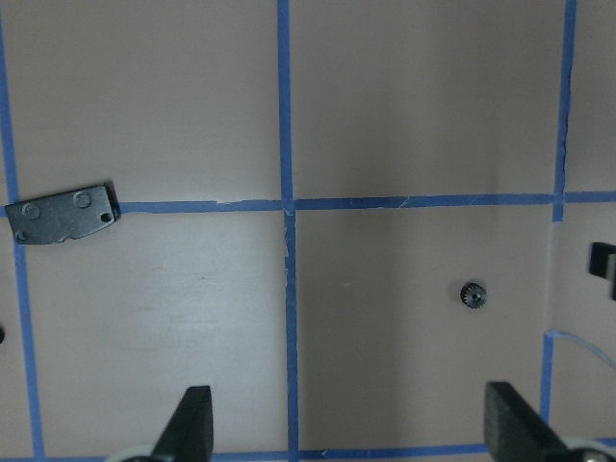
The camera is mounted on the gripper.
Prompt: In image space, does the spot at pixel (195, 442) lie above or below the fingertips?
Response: Below

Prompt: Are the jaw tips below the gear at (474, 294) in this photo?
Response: Yes

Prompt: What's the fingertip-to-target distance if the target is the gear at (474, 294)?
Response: Roughly 0.281 m

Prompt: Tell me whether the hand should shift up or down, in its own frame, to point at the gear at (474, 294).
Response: Down

